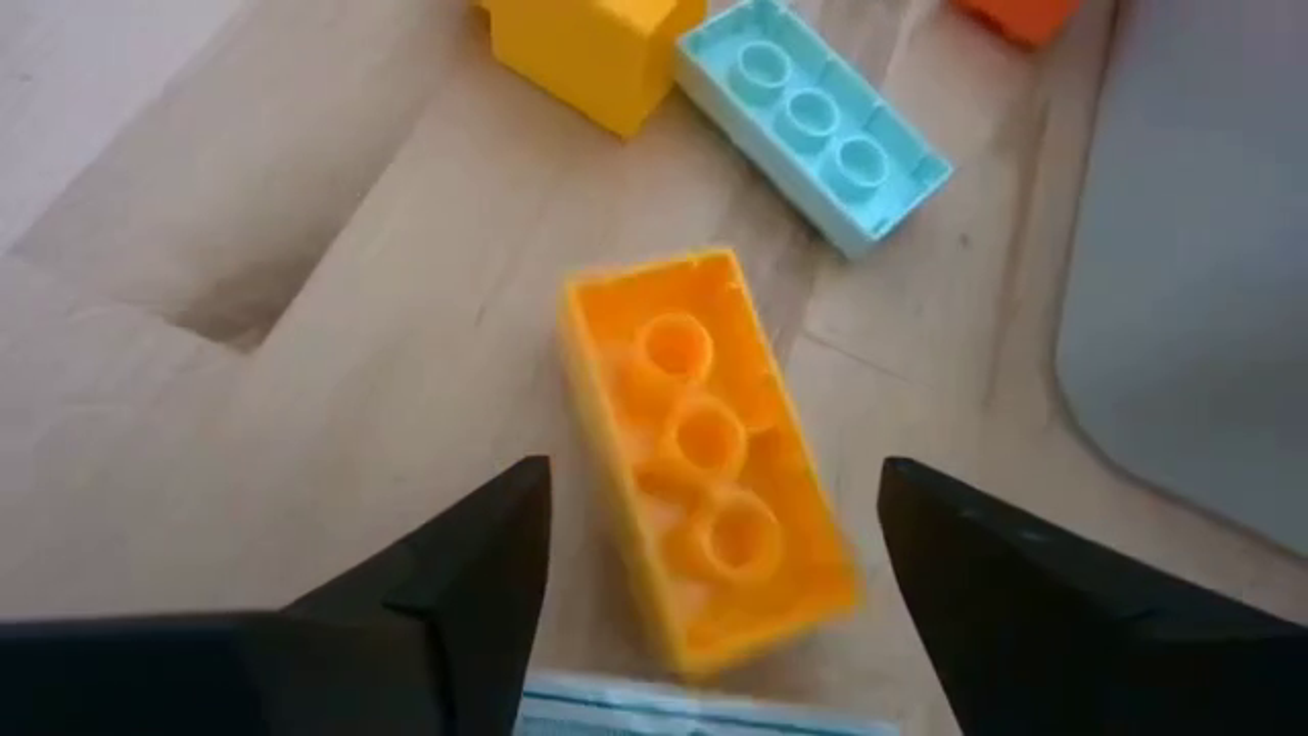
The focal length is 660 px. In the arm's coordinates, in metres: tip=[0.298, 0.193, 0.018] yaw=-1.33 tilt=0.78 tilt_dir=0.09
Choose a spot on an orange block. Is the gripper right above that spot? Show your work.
Orange block: at (704, 481)
Spot straight below the gripper: (721, 483)
Gap right in the picture ≈ -0.004 m
Gap up in the picture ≈ -0.001 m
Picture right, in the arm's axes = (cos(yaw), sin(yaw)) = (cos(-1.33), sin(-1.33)) = (0.238, -0.971)
Picture up, in the arm's axes = (-sin(yaw), cos(yaw)) = (0.971, 0.238)
Move = gap right × picture right + gap up × picture up = -0.004 × (0.238, -0.971) + (-0.001) × (0.971, 0.238) = (-0.002, 0.004) m
New position = tip + move = (0.298, 0.193) + (-0.002, 0.004) = (0.296, 0.197) m
Distance to move = √((-0.002)² + 0.004²) = 0.004 m
Lined up (within 0.02 m)? 0.004 < 0.02, so yes
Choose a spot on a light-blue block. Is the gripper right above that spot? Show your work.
Light-blue block: at (812, 119)
Spot straight below the gripper: (721, 483)
Gap right in the picture ≈ 0.025 m
Gap up in the picture ≈ 0.085 m
Picture right, in the arm's axes = (cos(yaw), sin(yaw)) = (cos(-1.33), sin(-1.33)) = (0.238, -0.971)
Picture up, in the arm's axes = (-sin(yaw), cos(yaw)) = (0.971, 0.238)
Move = gap right × picture right + gap up × picture up = 0.025 × (0.238, -0.971) + 0.085 × (0.971, 0.238) = (0.088, -0.004) m
New position = tip + move = (0.298, 0.193) + (0.088, -0.004) = (0.386, 0.189) m
Distance to move = √(0.088² + (-0.004)²) = 0.088 m
Lined up (within 0.02 m)? 0.088 ≥ 0.02, so no
